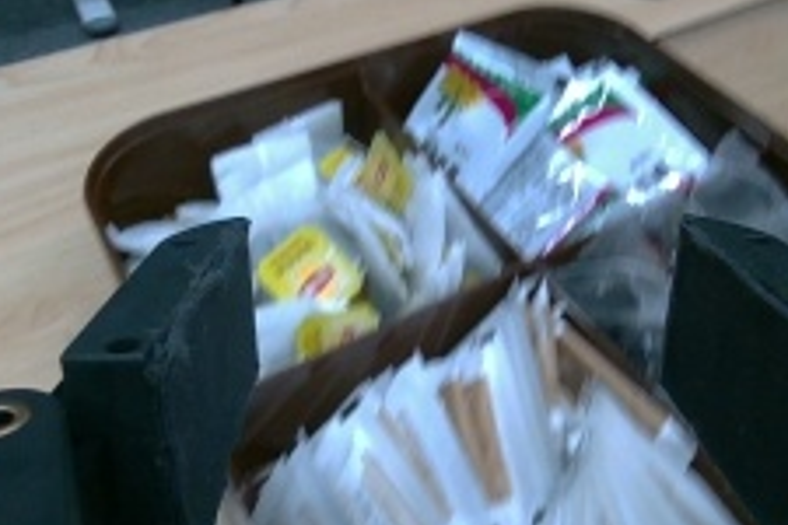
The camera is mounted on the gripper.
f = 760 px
<question>Can you estimate how wide the yellow tag at x=306, y=271 actually is? Tell me briefly.</question>
<answer>Something like 0.030 m.</answer>
